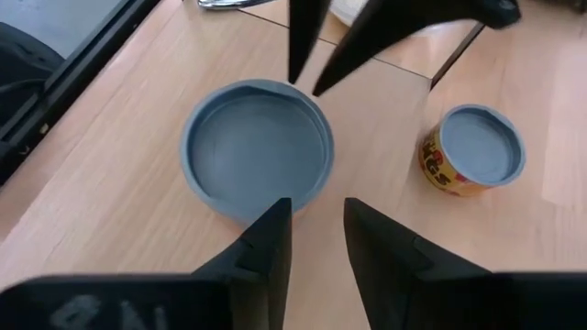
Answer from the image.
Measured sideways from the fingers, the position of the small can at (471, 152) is 0.123 m right.
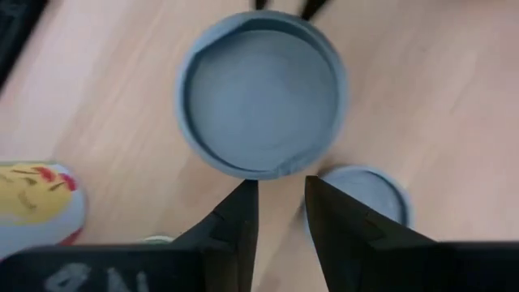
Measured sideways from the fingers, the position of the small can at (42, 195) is 0.125 m left.
